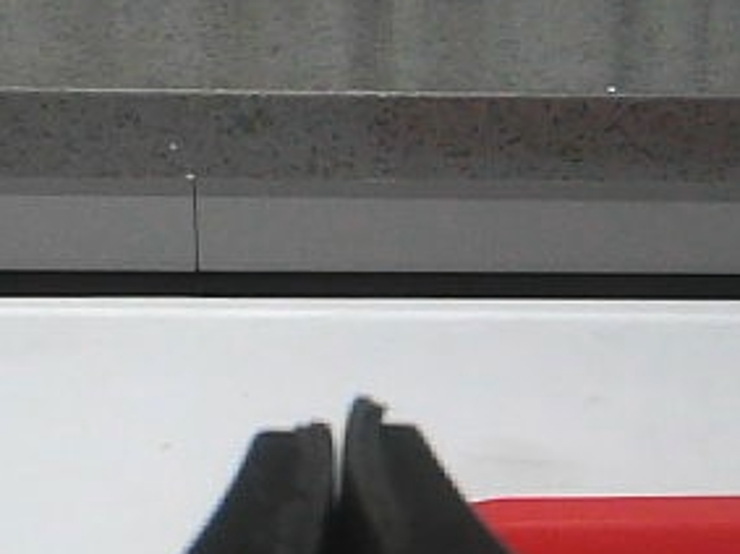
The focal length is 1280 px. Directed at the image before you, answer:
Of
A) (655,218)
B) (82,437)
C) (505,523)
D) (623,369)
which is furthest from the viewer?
(655,218)

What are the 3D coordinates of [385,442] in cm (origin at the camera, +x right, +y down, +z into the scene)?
(0.1, 1.5, 11.4)

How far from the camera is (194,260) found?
1.875 feet

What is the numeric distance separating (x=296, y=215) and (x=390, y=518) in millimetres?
465

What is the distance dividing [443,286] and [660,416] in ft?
0.422

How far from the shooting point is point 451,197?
558mm

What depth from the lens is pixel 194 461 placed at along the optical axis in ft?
1.505

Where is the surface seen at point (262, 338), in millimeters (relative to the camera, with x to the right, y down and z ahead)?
(-45, 26, 538)

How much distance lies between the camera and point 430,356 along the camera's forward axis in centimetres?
52.9

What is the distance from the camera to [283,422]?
0.482 metres

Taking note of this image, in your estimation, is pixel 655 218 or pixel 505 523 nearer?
pixel 505 523

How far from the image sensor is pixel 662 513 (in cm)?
38.8

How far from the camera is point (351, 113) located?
53.2cm

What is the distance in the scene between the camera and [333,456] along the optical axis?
11.8 cm

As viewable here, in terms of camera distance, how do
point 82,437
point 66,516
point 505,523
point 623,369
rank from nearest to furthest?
point 505,523 < point 66,516 < point 82,437 < point 623,369

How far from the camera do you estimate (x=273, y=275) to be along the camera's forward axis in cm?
57.9

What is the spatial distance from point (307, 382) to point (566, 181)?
0.143 meters

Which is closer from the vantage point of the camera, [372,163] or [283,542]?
[283,542]

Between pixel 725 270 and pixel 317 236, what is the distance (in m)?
0.185

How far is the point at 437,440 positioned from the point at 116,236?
0.592 feet

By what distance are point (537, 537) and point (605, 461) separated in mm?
93

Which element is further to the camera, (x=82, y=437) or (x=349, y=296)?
(x=349, y=296)

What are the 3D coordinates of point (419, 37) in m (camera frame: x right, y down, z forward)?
(0.024, -0.113, 0.603)
